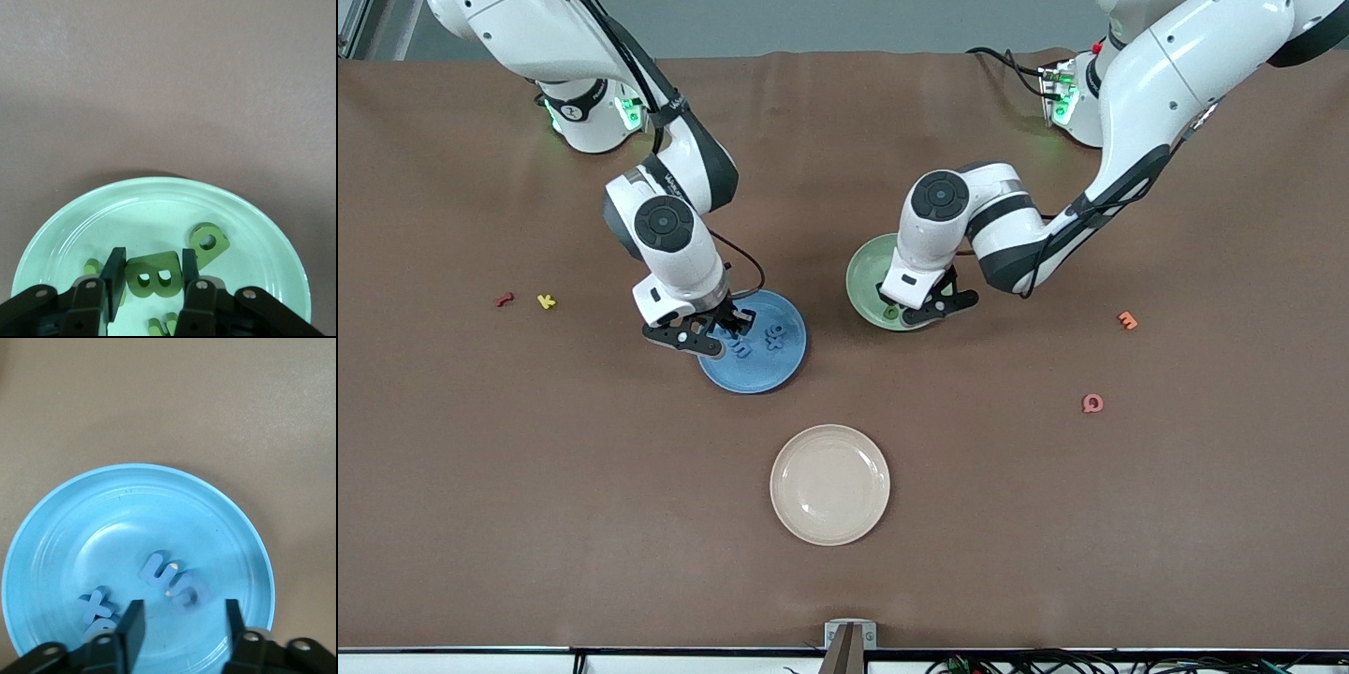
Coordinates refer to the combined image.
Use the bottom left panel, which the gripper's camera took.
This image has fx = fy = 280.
1. How far ahead, along the approach direction, is the blue plate at pixel column 136, row 518 from the gripper fingers in millimeters?
About 58 mm.
2. Is the blue plate at pixel column 136, row 518 found on the right side of the jaws from the camera's view? True or false?
False.
3. Using the camera on my hand, how far up or down is the blue plate at pixel column 136, row 518 from where I point in millimeters?
Up 48 mm.
